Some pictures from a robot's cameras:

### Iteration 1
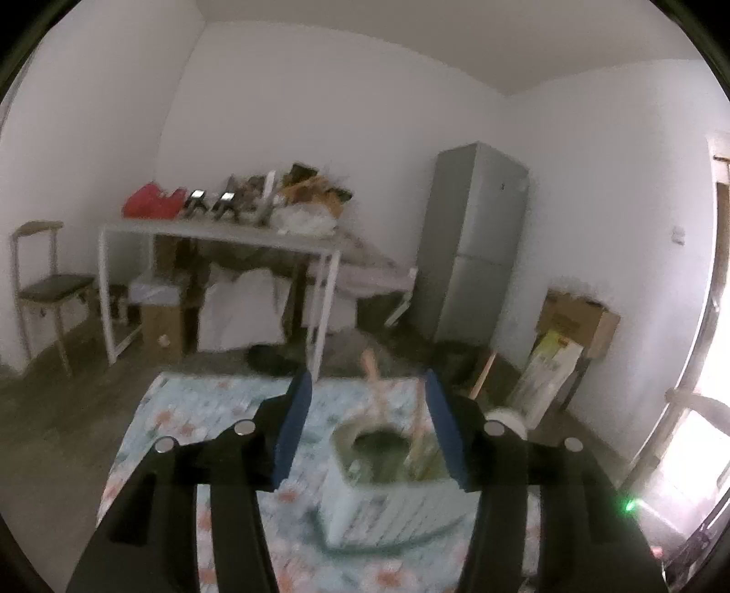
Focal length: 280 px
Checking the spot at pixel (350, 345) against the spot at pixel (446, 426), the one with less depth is the spot at pixel (446, 426).
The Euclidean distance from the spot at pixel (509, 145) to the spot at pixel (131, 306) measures 3.47 m.
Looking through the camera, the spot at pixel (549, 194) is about 1.79 m away.
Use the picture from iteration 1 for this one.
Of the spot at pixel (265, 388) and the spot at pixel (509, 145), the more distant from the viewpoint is the spot at pixel (509, 145).

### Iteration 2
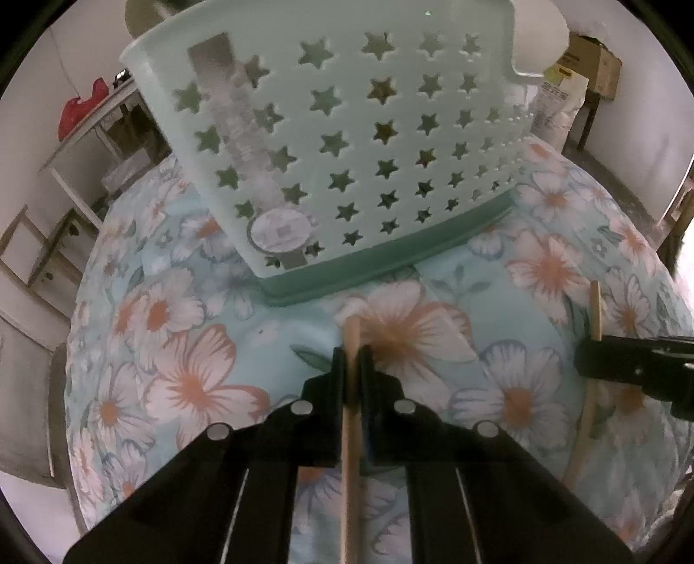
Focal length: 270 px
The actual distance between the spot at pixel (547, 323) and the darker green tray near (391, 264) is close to 0.09 m.
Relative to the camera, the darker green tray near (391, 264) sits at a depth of 0.14 m.
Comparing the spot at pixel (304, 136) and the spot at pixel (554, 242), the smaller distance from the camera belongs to the spot at pixel (304, 136).

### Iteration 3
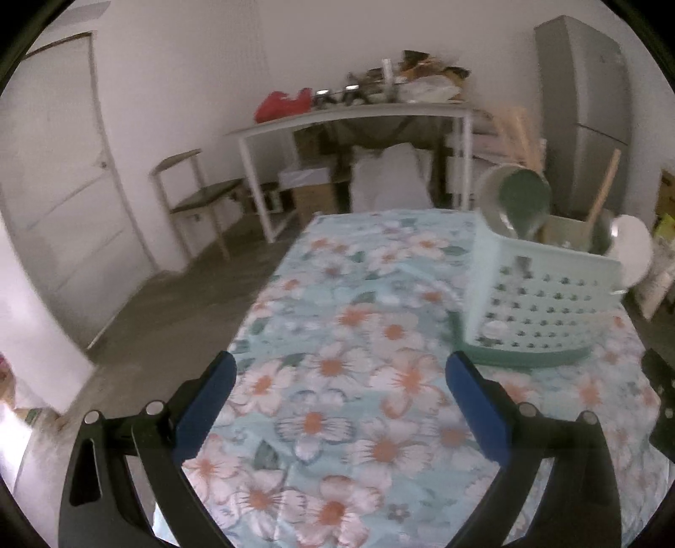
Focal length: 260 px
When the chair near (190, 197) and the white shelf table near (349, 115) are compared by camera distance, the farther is the chair.
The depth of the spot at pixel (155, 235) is 1.36 m.
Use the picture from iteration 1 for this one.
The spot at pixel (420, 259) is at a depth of 2.43 m.
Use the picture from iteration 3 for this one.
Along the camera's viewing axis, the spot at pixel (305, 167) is 1.41 m out.
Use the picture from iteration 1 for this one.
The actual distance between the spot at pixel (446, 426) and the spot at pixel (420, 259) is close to 2.44 m.
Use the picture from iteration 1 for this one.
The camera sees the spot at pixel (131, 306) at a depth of 1.36 m.
